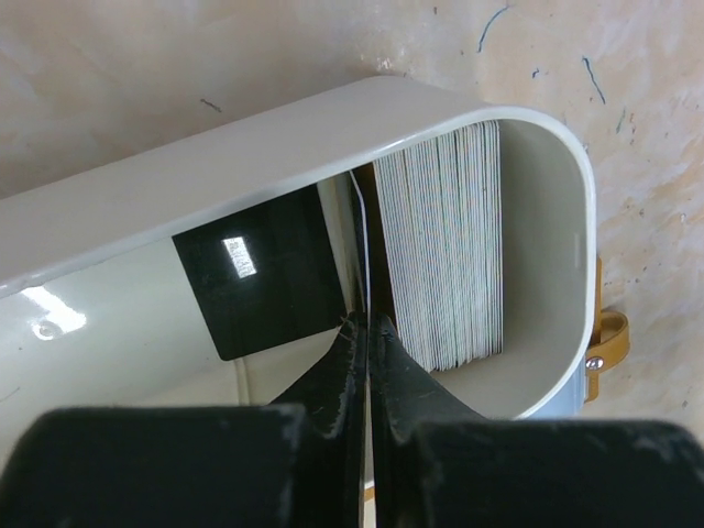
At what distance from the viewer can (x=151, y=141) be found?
0.16 m

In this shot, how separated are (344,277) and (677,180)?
0.17 m

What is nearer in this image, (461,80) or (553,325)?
(553,325)

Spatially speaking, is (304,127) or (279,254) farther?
(279,254)

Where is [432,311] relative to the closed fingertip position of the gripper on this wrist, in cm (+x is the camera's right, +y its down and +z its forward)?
(1.9, -0.4, -0.2)

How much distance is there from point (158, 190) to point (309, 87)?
0.234ft

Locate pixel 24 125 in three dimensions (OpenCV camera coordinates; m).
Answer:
(-0.100, -0.042, 0.147)

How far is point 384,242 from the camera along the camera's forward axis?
0.13m

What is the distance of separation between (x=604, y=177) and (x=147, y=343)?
0.21 metres

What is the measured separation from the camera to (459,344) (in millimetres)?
157

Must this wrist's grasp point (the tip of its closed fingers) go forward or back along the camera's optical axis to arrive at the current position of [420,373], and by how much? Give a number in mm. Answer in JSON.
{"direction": "back", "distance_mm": 53}

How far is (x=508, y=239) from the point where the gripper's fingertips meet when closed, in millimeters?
52

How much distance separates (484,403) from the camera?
0.15m

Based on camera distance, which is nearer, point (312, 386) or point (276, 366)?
point (312, 386)

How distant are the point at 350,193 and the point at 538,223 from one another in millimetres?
70

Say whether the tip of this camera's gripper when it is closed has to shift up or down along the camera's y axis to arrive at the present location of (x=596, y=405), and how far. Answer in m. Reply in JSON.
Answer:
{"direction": "down", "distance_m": 0.071}

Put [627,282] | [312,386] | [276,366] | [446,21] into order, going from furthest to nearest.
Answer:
[627,282], [276,366], [446,21], [312,386]

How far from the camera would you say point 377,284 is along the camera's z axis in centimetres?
15.1

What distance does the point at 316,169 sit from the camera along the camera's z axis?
10.0 centimetres

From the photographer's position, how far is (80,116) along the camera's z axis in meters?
0.15

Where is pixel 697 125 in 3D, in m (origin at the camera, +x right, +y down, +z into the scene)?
(0.163, -0.065, 0.216)

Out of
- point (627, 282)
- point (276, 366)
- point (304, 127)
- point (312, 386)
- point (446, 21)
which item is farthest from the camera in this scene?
point (627, 282)

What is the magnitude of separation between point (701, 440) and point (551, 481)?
43.8 cm

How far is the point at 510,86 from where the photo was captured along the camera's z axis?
7.16 inches

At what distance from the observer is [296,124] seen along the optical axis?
0.14 metres

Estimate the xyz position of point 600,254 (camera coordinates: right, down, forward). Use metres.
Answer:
(0.127, -0.005, 0.237)

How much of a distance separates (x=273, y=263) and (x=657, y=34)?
18.2 cm
